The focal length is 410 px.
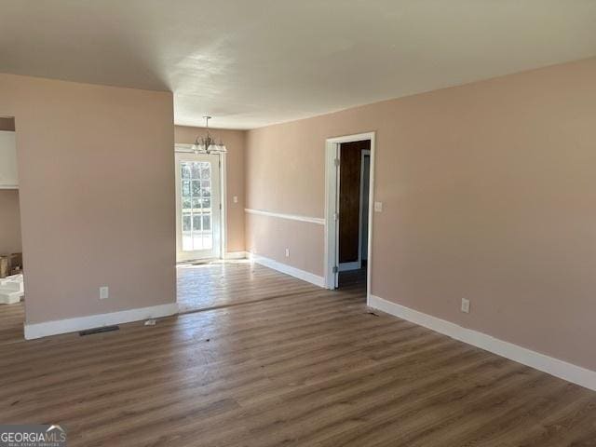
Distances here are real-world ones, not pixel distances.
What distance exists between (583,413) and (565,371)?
20.1 inches

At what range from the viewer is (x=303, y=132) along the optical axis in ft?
19.7

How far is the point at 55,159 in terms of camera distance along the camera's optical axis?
378cm

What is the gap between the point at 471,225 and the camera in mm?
3729

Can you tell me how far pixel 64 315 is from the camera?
3.92 metres

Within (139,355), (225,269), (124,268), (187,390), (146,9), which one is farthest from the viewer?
(225,269)

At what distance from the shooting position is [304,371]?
3.20 meters

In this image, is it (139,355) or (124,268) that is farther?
(124,268)

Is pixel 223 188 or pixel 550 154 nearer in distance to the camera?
pixel 550 154

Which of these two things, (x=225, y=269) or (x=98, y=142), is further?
(x=225, y=269)

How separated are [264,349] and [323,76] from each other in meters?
2.44

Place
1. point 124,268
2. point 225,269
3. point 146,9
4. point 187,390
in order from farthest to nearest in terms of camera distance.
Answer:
point 225,269, point 124,268, point 187,390, point 146,9

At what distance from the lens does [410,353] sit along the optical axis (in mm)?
3559

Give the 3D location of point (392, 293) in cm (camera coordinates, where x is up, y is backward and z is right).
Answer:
(-80, -461, 107)

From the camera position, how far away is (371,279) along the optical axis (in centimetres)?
489

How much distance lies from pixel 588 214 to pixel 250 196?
556 centimetres

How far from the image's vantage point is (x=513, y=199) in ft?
11.1

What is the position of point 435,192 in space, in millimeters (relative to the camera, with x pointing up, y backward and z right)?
(311, -4051, 1369)

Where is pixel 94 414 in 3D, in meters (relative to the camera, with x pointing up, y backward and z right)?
(-1.21, -2.56, -1.28)

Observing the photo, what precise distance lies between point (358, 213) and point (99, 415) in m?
5.25

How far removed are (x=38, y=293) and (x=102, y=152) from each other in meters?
1.46

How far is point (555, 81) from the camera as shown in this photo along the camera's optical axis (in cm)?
309

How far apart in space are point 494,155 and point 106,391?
3.57 meters
